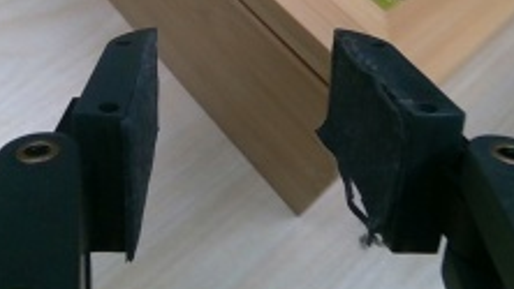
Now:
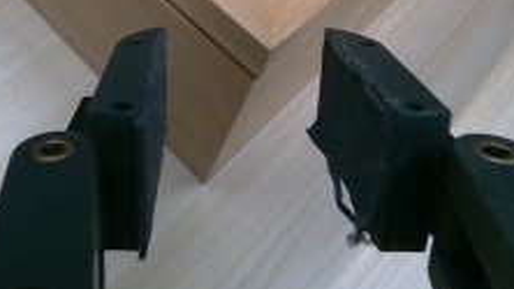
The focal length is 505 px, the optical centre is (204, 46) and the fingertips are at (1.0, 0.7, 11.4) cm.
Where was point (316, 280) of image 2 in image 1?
out of view
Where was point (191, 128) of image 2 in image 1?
[295, 165]
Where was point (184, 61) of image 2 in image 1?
[293, 97]
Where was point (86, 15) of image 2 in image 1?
[216, 67]
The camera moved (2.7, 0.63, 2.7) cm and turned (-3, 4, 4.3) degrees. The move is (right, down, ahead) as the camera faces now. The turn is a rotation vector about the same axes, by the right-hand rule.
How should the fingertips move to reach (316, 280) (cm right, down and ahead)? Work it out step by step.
Same point in image 1: out of view, so can't triangulate
Estimated depth ~ 16.0 cm
Right of the camera = (x - centre x) * depth / focal length = (316 - 204) * 16.0 / 505 = 3.5 cm
Down from the camera = (y - centre y) * depth / focal length = (280 - 46) * 16.0 / 505 = 7.4 cm
From the fingertips = (right, down, depth) - fingertips = (3.5, 7.4, 16.0) - (1.0, 0.7, 11.4) = (2.5, 6.7, 4.6) cm
If I closed now, would that point be between the fingertips? no
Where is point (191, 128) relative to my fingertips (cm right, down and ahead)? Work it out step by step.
Same point in image 1: (295, 165)
Lens distortion: small
With the camera's turn undone = (295, 165) rotated by (3, -4, -4.3) degrees = (266, 131)
Disparity in x = 266 - 191 = 75 px
Pixels from centre = 266 - 204 = 62 px
Depth = (focal length * move right - pixels from centre * move ahead) / disparity = (505 * 2.7 - 62 * 2.7) / 75 = (1363.5 - 167.4) / 75 = 1196.1 / 75 = 15.9 cm
Right of the camera = (x - centre x) * depth / focal length = (191 - 204) * 15.9 / 505 = -0.4 cm
Down from the camera = (y - centre y) * depth / focal length = (128 - 46) * 15.9 / 505 = 2.6 cm
From the fingertips = (right, down, depth) - fingertips = (-0.4, 2.6, 15.9) - (1.0, 0.7, 11.4) = (-1.4, 1.9, 4.5) cm
If I closed now, would that point be between the fingertips? no
